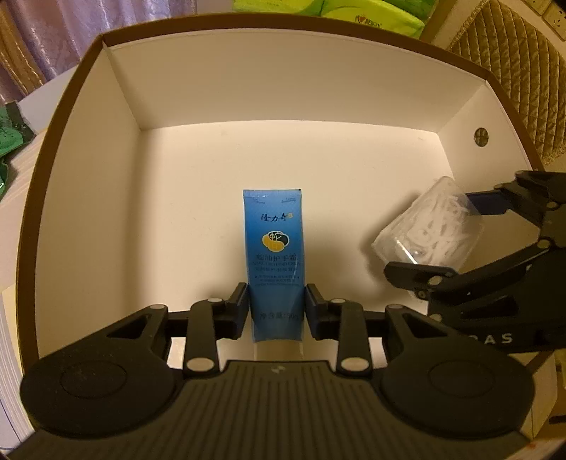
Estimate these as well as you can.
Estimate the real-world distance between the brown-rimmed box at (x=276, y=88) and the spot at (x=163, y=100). Roughly 3.7 inches in a straight line.
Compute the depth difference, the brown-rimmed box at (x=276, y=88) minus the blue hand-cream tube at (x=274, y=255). 2.3 inches more distance.
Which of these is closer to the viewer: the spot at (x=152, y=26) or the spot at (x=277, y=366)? The spot at (x=277, y=366) is the nearer one.
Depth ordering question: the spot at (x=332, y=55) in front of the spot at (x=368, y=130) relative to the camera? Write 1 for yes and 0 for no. 1
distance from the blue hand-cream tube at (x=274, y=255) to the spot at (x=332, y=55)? Close to 5.9 inches.
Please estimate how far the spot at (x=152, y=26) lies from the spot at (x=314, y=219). approx 7.4 inches
